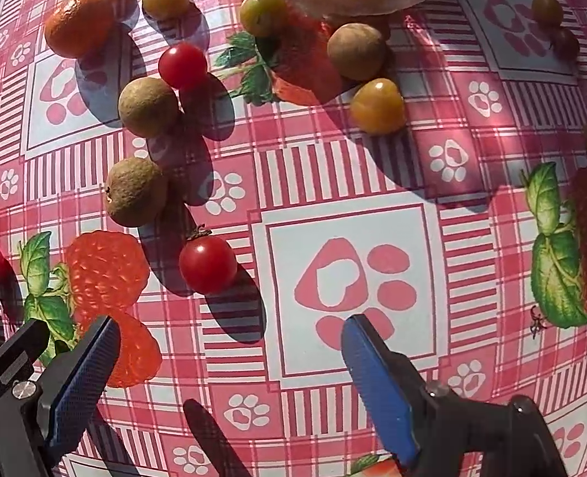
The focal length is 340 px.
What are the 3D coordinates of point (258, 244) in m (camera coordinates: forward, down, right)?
(0.134, 0.002, -0.014)

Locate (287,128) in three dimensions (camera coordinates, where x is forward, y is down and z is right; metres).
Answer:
(0.136, -0.045, -0.001)

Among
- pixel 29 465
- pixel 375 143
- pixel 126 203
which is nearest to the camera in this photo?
pixel 29 465

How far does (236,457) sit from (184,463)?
2.7cm

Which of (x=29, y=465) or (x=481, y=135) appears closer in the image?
(x=29, y=465)

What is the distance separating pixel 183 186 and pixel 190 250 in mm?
33

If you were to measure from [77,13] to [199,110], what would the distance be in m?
0.08

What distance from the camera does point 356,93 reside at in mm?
122

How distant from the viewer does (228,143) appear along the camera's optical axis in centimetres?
13.6

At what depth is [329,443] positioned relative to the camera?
13.0 cm

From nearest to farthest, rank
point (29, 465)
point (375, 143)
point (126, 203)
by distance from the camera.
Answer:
point (29, 465)
point (126, 203)
point (375, 143)

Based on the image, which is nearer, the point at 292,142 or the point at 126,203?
the point at 126,203

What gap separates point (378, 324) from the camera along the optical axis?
13.1cm

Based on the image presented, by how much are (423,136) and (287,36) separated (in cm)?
7.5

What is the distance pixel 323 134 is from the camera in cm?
13.5

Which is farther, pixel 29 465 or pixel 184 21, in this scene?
pixel 184 21

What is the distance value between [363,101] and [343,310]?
0.263ft

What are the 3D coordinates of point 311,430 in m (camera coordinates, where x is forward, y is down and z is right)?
(0.131, 0.082, 0.011)

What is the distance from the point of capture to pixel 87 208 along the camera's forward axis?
138mm

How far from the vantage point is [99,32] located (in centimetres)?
12.4

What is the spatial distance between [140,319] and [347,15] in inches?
6.38

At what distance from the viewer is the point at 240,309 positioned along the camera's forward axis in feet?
0.44

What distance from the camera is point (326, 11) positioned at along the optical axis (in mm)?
123
